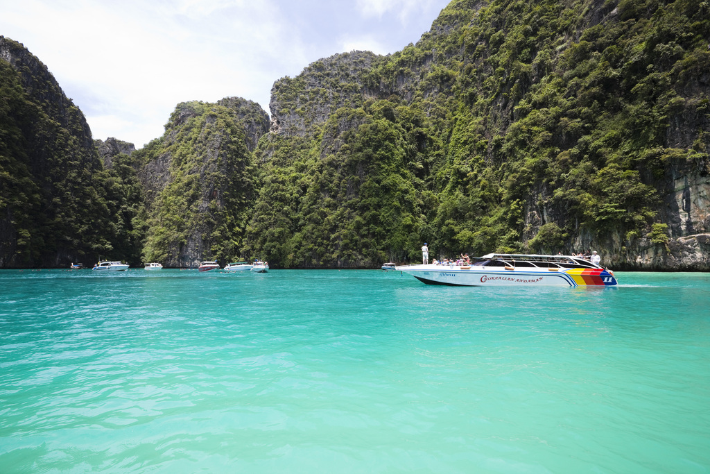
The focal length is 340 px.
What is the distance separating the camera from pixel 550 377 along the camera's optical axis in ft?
19.8

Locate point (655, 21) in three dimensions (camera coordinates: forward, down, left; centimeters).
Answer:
(3966, -2537, -3536)

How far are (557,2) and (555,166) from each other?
33430mm

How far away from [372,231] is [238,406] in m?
63.2

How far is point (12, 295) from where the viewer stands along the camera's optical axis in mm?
20703

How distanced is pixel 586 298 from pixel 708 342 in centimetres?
1027

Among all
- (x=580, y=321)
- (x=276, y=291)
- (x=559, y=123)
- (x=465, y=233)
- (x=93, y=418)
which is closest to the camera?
(x=93, y=418)

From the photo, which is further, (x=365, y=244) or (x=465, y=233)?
(x=365, y=244)

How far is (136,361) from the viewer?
7.36 m

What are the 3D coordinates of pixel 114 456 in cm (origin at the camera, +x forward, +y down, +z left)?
(368, 240, 262)

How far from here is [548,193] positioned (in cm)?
4553

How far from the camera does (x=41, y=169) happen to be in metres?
75.8

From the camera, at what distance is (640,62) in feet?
130

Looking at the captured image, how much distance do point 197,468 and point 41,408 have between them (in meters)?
3.39

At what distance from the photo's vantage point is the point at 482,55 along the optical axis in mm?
70375

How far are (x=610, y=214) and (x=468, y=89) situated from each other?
153 ft

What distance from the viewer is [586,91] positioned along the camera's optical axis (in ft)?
145

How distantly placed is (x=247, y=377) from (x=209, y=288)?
23635 mm

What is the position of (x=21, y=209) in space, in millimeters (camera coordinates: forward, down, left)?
(66188, -5309, 65546)

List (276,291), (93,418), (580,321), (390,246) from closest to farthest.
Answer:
1. (93,418)
2. (580,321)
3. (276,291)
4. (390,246)

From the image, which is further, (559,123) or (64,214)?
(64,214)

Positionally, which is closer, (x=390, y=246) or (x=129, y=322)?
(x=129, y=322)

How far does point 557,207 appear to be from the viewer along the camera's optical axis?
143 feet
